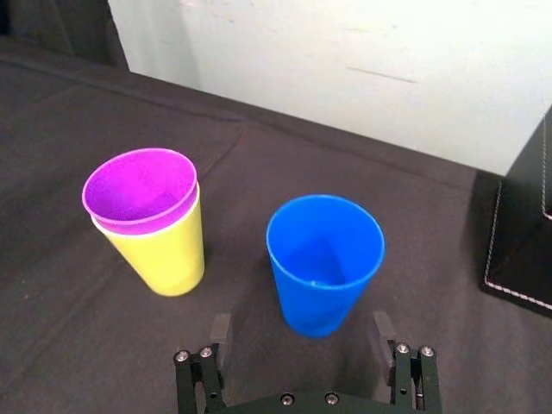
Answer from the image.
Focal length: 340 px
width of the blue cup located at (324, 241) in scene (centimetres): 6.0
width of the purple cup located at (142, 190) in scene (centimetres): 6.3
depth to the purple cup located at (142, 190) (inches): 9.0
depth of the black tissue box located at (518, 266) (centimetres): 22.2
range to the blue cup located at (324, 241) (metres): 0.227
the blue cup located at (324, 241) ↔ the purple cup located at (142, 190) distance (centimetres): 12.7
